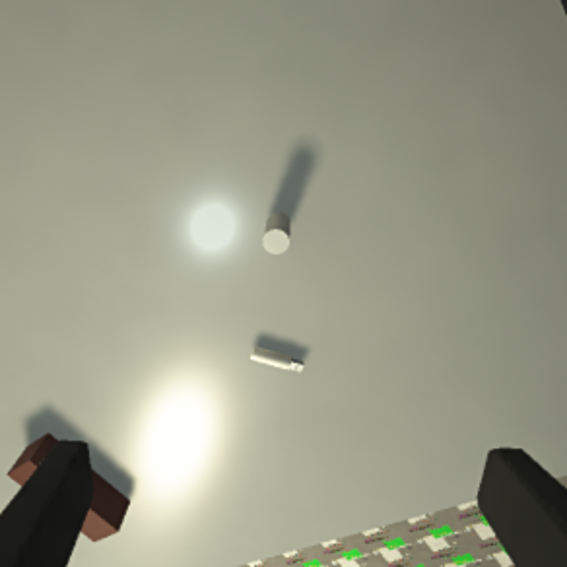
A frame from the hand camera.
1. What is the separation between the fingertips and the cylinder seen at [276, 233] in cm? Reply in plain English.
The cylinder seen at [276, 233] sits 22.6 cm from the gripper's fingertips.
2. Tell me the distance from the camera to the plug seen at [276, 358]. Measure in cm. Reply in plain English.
As far as I can tell, the plug seen at [276, 358] is 38.1 cm from the camera.
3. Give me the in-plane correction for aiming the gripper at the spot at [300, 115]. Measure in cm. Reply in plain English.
For a straight-on approach to the spot at [300, 115], shift the end effector 3.3 cm to the right and 7.7 cm up.
